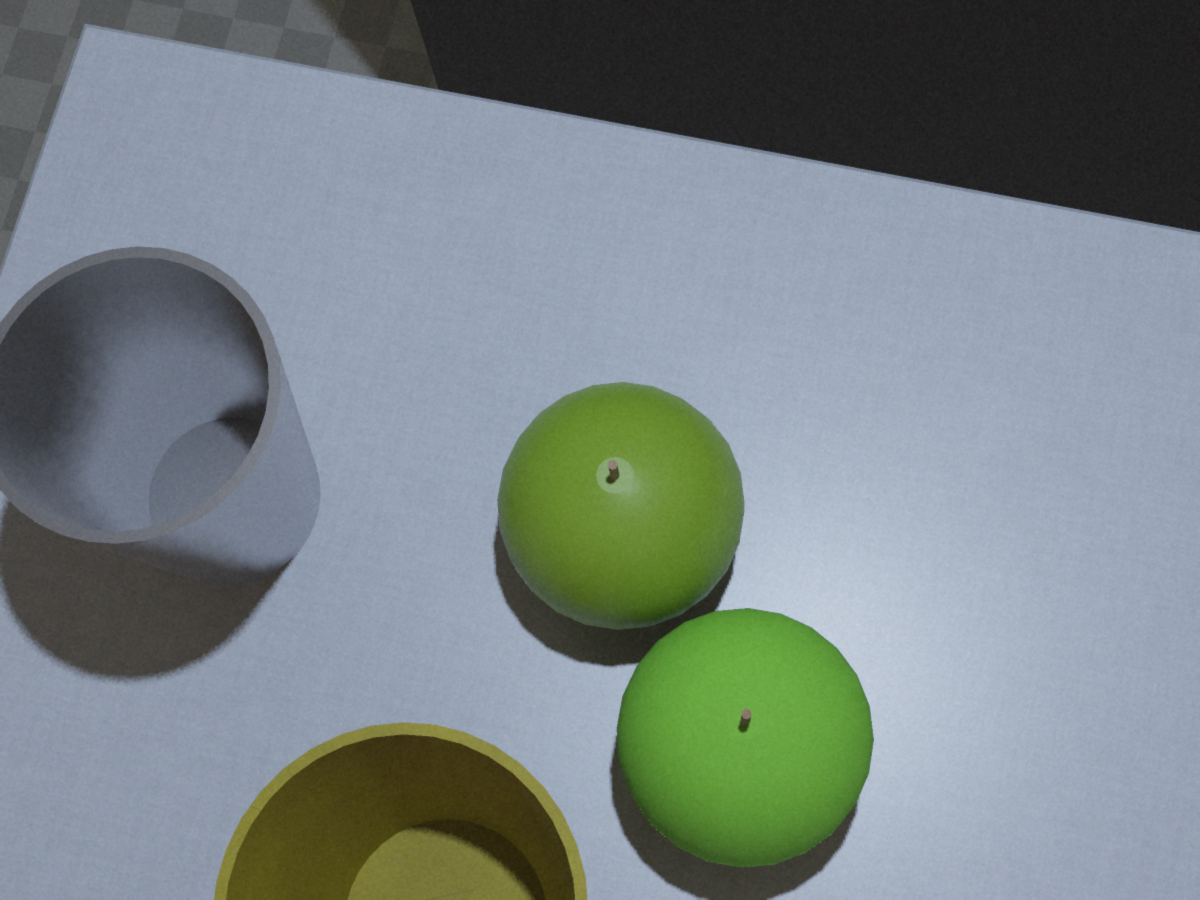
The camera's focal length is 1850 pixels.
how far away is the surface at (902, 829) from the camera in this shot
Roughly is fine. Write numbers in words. twenty-one inches
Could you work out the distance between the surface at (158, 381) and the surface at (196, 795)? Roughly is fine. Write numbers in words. five inches
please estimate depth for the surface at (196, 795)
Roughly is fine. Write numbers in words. twenty-one inches
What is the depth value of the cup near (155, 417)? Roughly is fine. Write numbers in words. twenty-two inches
